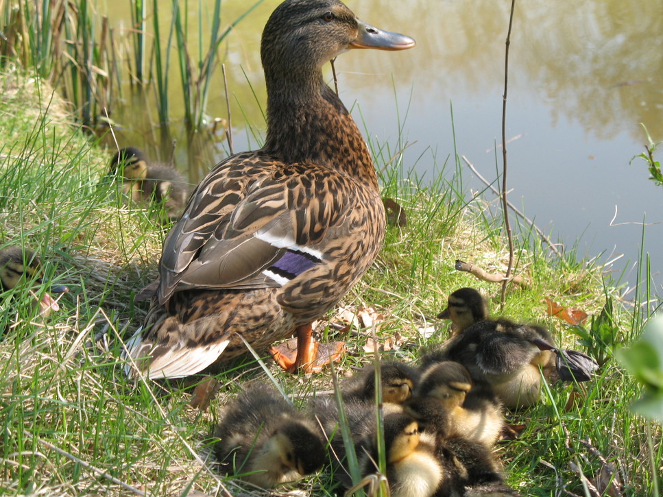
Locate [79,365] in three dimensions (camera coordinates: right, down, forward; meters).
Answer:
(-0.81, 0.38, 2.37)

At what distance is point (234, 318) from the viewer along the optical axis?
8.68 feet

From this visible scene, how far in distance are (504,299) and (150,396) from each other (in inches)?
69.5

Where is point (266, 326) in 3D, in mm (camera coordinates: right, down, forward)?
(-244, 292, 2740)

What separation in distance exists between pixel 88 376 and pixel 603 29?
601 centimetres

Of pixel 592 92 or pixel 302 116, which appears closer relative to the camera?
pixel 302 116

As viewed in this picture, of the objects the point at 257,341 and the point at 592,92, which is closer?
the point at 257,341

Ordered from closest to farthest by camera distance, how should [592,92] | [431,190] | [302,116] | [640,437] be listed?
1. [640,437]
2. [302,116]
3. [431,190]
4. [592,92]

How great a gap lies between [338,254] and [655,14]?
535cm

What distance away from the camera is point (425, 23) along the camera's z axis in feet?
23.7

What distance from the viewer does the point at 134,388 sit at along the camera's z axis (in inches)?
90.9

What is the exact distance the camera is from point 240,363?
3069 millimetres

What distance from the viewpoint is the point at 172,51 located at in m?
7.76

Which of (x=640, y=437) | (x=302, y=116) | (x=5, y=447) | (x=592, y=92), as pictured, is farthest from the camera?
(x=592, y=92)

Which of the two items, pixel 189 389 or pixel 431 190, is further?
pixel 431 190

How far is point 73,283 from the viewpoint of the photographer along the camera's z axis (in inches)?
122

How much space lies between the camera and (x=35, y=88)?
5689mm

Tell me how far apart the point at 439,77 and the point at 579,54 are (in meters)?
1.26

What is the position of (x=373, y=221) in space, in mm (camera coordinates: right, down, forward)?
(178, -117, 3110)

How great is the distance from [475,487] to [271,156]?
1.71 m

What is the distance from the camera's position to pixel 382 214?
3.25m

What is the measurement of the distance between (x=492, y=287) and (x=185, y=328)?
67.2 inches

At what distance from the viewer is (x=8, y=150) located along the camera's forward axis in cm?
446
